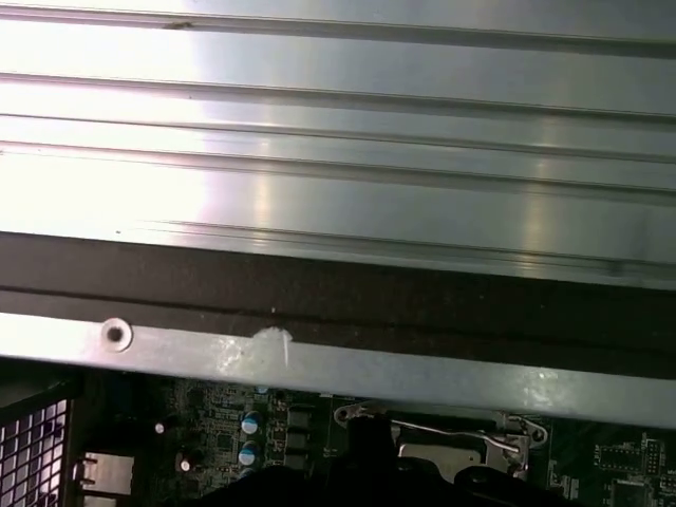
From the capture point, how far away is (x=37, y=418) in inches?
6.28

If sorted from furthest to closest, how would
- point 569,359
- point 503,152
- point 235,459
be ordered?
point 503,152 > point 235,459 > point 569,359

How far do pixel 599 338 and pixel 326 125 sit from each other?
8.05 inches

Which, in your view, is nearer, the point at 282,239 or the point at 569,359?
the point at 569,359

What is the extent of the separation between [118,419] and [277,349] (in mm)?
189

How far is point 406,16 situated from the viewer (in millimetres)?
233

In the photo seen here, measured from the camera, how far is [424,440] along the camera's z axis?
0.20 m

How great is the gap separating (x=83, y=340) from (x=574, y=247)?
0.760 feet

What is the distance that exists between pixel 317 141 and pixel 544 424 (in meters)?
0.19

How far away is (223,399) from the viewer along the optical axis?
209 millimetres

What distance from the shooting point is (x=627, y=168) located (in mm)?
224

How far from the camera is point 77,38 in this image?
24.2cm

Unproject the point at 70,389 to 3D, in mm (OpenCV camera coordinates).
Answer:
(-112, 54, 174)

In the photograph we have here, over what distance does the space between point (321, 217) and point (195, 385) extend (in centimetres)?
11.1

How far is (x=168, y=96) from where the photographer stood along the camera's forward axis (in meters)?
0.24

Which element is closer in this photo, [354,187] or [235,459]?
[235,459]

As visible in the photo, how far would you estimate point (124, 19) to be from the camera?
0.24 meters

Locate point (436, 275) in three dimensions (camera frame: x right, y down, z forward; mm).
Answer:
(13, 2, 56)

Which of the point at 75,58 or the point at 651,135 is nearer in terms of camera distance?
the point at 651,135

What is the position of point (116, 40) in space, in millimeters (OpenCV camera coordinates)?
(-128, -128, 241)

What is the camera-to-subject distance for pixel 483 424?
19.9 cm

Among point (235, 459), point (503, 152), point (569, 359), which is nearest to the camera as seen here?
point (569, 359)

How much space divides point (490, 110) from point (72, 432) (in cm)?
25.8
